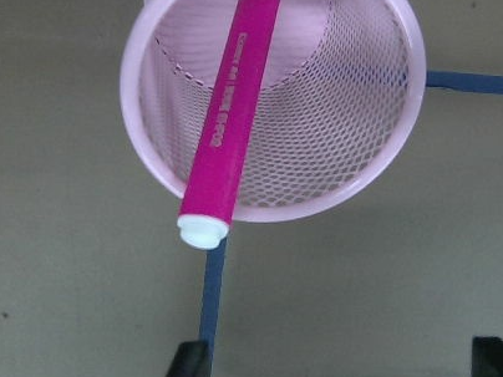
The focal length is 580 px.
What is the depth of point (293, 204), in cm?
19.4
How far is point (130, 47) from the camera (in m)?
0.15
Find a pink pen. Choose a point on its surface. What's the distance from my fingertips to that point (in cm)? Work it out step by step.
Where the fingertips would meet: pixel (338, 363), depth: about 16.0 cm
Pink pen: pixel (212, 189), depth: about 17.0 cm
Ahead = object depth - fingertip depth = 17.0 - 16.0 = 1.0 cm
Right of the fingertips: about -3.6 cm
Down from the fingertips: about -4.8 cm
Straight-line distance = sqrt(ahead^2 + right^2 + down^2) = sqrt(1.0^2 + (-3.6)^2 + (-4.8)^2) = 6.1 cm
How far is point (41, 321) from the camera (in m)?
0.32
